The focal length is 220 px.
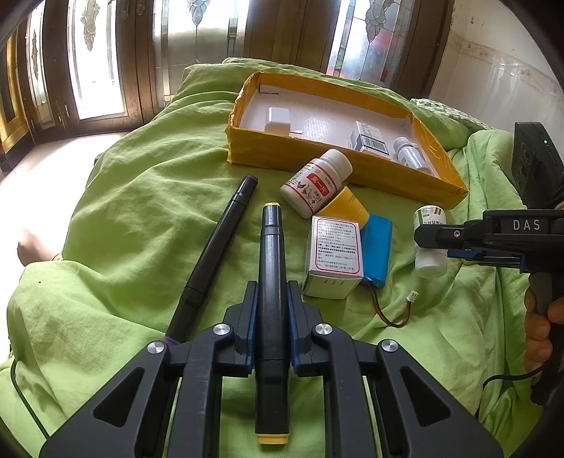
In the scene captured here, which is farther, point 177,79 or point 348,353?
point 177,79

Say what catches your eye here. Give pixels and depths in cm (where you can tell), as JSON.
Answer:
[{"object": "black pen", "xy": [270, 282], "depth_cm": 10.6}, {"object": "green sheet", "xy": [141, 229], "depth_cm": 13.3}, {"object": "box", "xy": [353, 169]}]

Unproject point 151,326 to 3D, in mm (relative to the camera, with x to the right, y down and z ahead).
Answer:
(-73, 58, 109)

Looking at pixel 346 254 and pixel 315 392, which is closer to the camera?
pixel 315 392

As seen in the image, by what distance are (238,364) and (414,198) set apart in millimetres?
251

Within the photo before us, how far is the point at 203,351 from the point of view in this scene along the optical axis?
0.214 feet

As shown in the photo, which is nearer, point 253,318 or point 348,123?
point 253,318

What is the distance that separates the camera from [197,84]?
0.29m

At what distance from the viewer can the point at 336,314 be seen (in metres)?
0.14

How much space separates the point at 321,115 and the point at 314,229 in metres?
0.25

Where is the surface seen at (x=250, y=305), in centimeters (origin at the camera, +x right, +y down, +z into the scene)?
(-1.0, 3.4, 9.5)

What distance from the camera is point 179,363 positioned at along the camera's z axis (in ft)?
0.21

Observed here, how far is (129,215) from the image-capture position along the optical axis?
0.14 meters

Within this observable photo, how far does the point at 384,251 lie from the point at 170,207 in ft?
0.55

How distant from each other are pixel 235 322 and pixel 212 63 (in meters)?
1.19

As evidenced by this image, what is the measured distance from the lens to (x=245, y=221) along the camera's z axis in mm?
167

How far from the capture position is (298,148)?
18.7 cm

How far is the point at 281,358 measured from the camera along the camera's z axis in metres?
0.08
